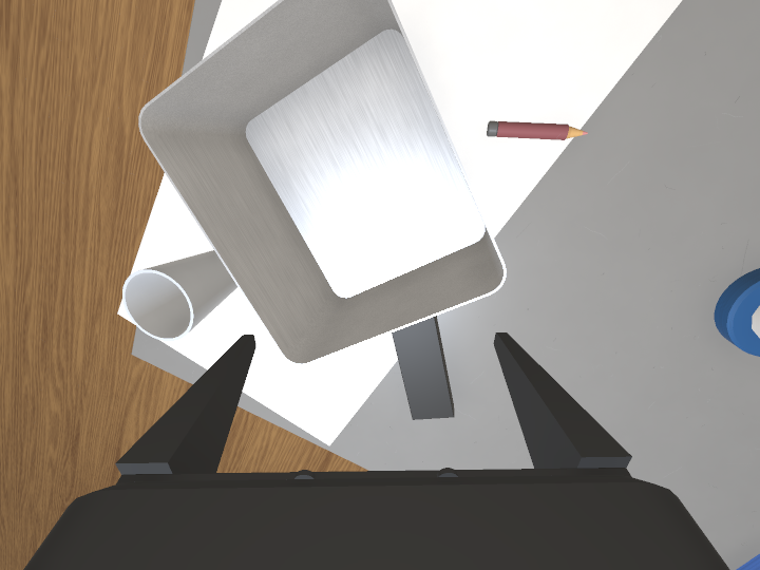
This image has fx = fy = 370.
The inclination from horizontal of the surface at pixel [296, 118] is 0°.
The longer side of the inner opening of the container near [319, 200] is 0.217 metres.
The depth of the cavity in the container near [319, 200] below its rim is 0.143 metres.
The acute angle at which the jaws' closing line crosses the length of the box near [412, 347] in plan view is 77°.
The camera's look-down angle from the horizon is 67°.
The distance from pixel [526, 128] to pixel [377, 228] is 0.171 metres.
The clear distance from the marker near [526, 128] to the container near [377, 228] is 0.032 metres.
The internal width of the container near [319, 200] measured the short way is 0.186 metres.
